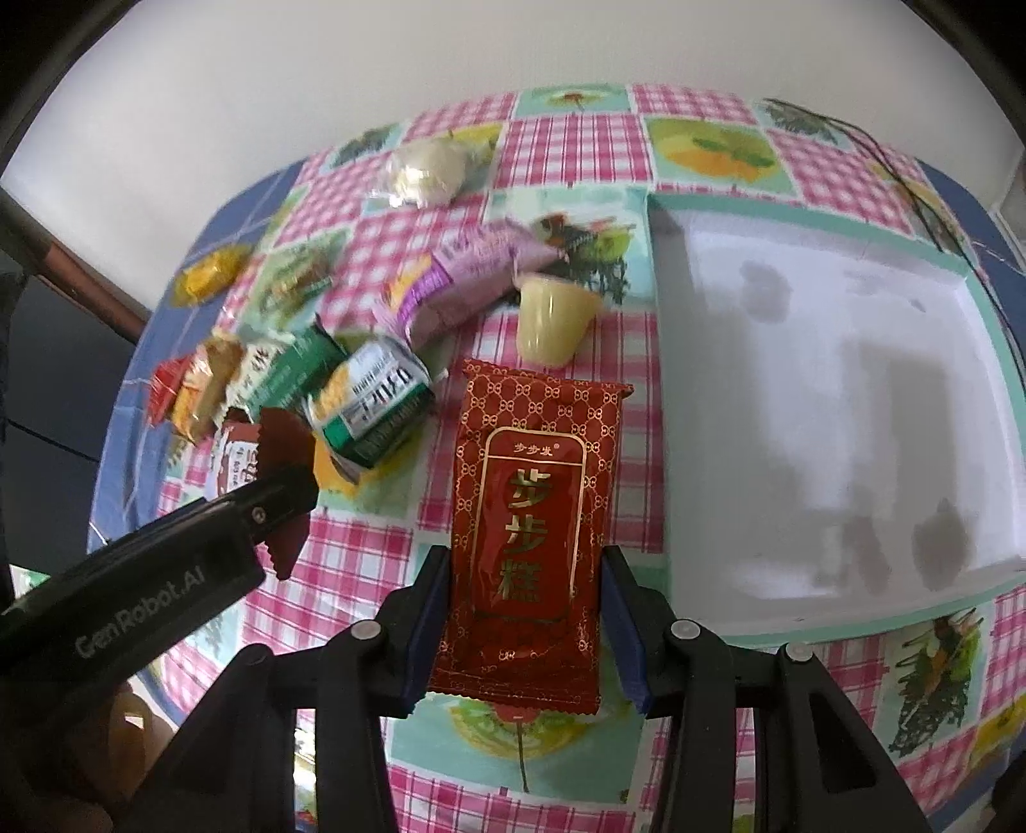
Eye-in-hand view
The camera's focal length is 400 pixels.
The straight-line distance between the white tray seen at (846, 490) and the red snack packet seen at (536, 441) is 15.7 centimetres.
Edge to edge, the red snack packet seen at (536, 441) spans 4.5 centimetres.
As for the red snack packet seen at (536, 441) and the white tray seen at (846, 490), the farther away is the white tray.
